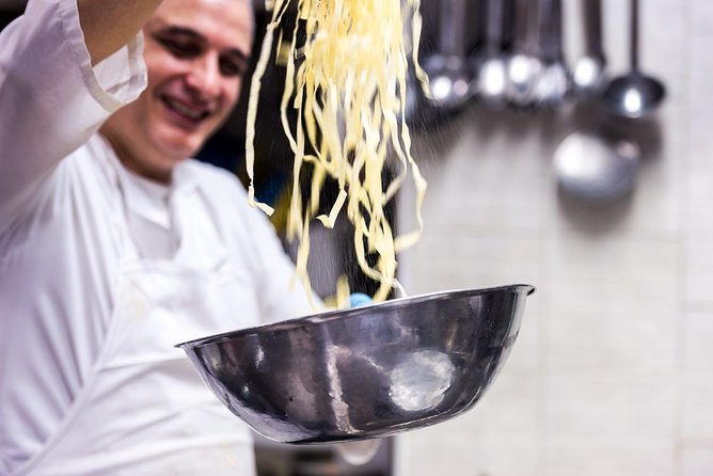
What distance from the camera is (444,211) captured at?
2105 mm

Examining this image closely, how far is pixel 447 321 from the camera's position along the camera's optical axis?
76cm

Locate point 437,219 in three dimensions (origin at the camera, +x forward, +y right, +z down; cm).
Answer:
(210, 18, -4)

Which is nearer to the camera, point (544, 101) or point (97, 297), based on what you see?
point (97, 297)

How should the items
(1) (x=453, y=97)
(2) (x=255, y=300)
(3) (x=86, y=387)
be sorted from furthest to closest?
(1) (x=453, y=97) > (2) (x=255, y=300) > (3) (x=86, y=387)

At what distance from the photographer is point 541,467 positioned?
206cm

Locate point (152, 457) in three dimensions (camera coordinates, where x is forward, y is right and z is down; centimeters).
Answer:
(126, -28, 30)

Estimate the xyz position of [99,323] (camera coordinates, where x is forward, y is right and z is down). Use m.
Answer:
(1.27, -0.35, 0.12)

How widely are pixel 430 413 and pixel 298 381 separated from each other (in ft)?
0.38

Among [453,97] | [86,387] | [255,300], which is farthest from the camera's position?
[453,97]

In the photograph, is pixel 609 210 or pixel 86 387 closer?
pixel 86 387

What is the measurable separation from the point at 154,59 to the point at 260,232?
43 centimetres

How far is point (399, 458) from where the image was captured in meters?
2.08

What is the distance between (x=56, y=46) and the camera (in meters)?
0.86

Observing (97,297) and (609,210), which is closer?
(97,297)

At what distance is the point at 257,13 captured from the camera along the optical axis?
8.29 feet

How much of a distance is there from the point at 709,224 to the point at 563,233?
0.32 meters

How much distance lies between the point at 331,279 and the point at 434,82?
103cm

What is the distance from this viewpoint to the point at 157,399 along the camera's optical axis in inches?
50.9

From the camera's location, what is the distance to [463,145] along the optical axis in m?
2.11

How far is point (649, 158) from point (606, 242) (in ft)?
0.69

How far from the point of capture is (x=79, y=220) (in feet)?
4.17

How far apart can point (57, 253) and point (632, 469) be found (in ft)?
4.54
